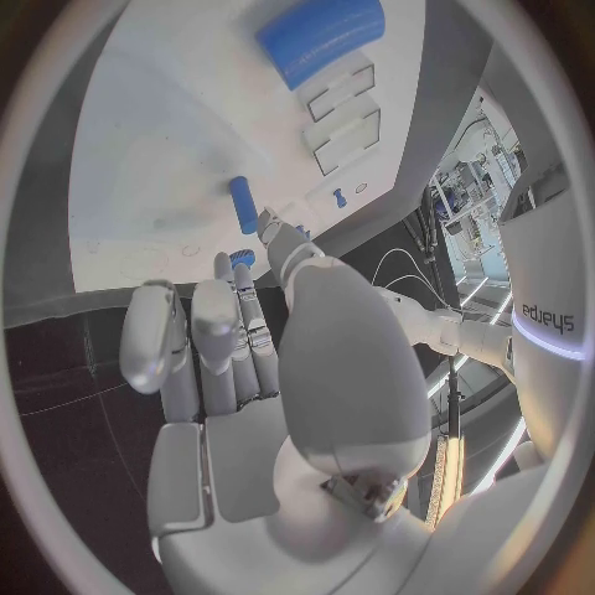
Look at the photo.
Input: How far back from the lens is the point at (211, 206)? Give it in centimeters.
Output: About 14.3 centimeters
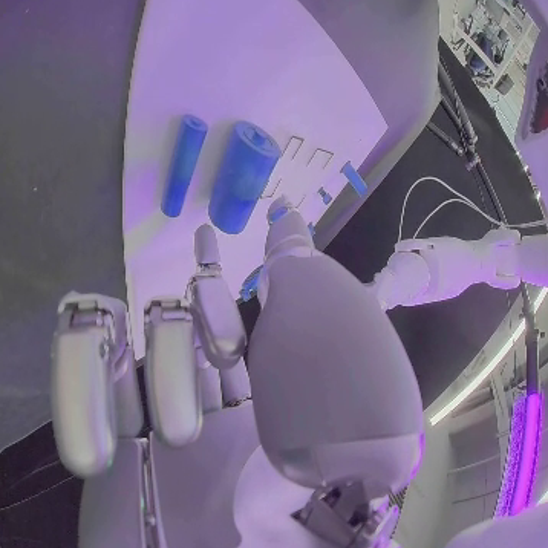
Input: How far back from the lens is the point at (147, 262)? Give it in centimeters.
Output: About 14.7 centimeters
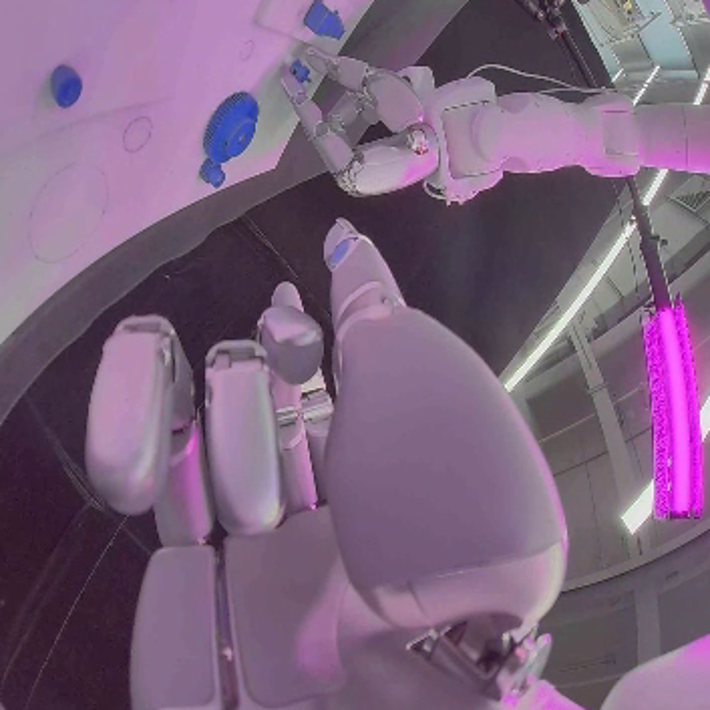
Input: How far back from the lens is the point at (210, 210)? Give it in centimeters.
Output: About 29.9 centimeters
